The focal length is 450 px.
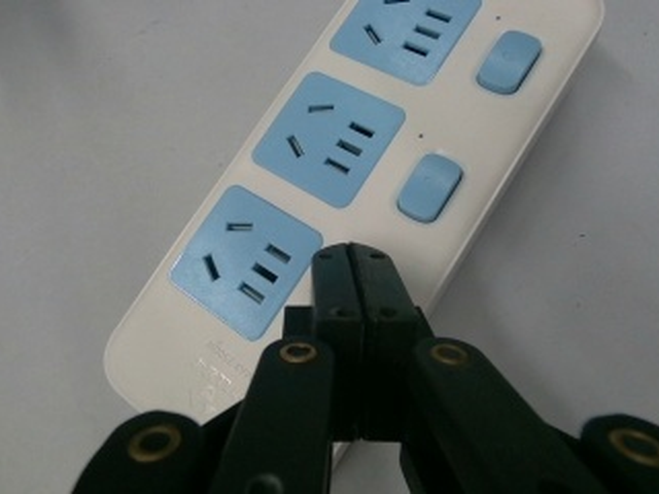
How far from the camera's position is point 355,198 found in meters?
0.122

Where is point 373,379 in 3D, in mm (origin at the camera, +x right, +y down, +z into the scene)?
(7, 22, 75)

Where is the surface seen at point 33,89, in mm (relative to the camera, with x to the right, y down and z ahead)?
(-137, -73, 198)

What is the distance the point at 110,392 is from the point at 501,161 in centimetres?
14.4

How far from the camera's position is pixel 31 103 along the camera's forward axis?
0.196m

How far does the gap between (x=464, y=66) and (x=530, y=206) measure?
4.8cm

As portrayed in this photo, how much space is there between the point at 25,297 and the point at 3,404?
40 millimetres

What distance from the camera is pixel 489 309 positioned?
13.6 centimetres

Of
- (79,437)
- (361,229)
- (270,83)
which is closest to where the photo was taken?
(361,229)

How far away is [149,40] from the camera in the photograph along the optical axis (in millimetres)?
192

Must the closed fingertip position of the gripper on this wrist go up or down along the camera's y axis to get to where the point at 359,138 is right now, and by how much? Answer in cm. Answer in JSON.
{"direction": "up", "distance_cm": 3.7}

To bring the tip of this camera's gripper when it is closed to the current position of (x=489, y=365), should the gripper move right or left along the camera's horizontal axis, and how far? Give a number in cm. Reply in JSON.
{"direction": "right", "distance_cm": 2.1}

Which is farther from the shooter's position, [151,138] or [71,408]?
[151,138]

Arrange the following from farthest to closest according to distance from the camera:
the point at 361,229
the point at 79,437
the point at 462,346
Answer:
the point at 79,437
the point at 361,229
the point at 462,346

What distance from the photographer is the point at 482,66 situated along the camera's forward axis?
0.124m

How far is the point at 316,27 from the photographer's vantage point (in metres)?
0.177

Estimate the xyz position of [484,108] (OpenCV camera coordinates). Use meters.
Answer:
(0.041, -0.037, 0.122)

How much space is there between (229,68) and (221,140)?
1.29 inches

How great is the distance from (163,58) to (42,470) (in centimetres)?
16.6

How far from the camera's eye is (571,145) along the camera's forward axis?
5.72 inches

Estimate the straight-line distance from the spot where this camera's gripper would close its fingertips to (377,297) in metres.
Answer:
0.035

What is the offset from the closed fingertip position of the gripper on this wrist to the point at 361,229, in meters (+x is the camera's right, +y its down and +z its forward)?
(0.006, -0.011, 0.006)

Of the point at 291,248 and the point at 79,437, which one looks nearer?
the point at 291,248

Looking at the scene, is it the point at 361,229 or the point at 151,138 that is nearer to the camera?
the point at 361,229

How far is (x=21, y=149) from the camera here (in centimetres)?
18.9

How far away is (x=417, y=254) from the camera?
11.5 centimetres

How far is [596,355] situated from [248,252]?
0.100 metres
